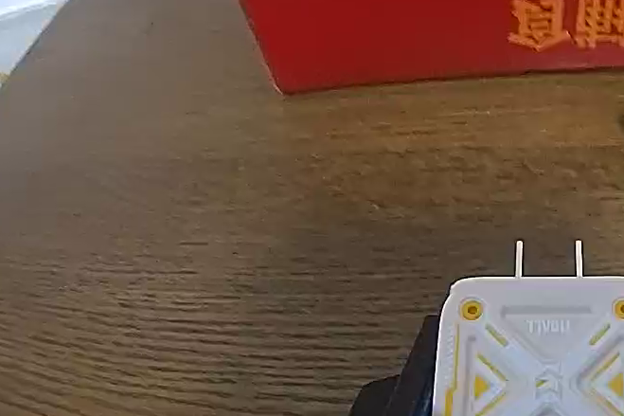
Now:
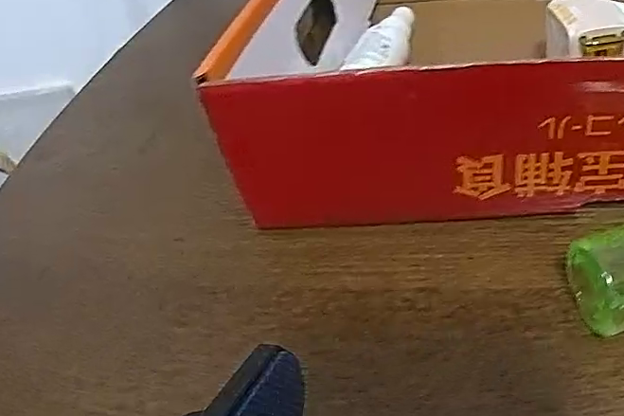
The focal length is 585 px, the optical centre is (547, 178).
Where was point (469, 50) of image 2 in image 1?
out of view
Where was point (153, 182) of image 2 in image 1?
[163, 59]
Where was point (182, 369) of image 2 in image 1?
[197, 252]
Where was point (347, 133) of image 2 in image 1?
out of view
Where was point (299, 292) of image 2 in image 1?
[331, 157]
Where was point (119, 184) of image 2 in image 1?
[126, 65]
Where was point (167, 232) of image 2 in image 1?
[179, 107]
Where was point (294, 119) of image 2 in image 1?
out of view
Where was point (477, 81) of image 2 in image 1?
out of view
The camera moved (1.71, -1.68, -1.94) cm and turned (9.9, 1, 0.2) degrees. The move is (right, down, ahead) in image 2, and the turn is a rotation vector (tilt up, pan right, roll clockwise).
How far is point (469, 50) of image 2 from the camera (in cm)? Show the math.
Same point in image 1: out of view, so can't triangulate
Depth ≈ 32.8 cm
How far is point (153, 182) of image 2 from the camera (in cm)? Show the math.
Same point in image 1: (163, 59)
Lens distortion: too large to triangulate
Depth ≈ 23.8 cm
